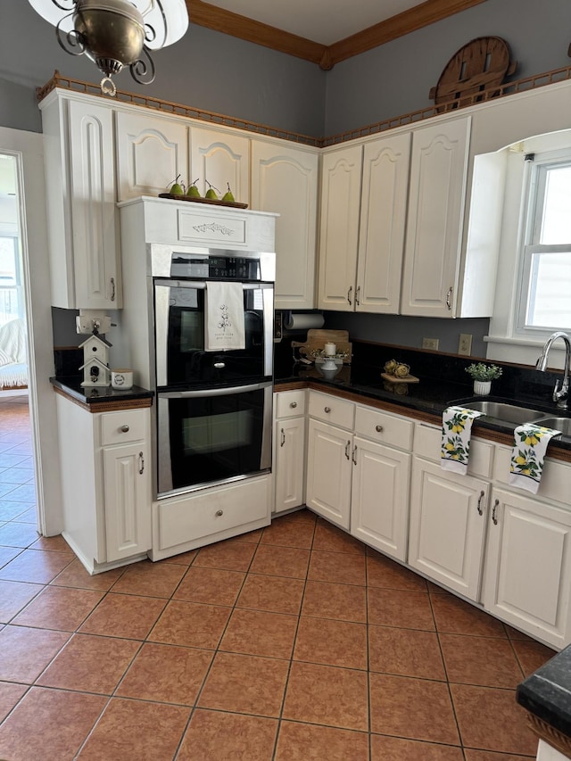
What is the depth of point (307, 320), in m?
3.72
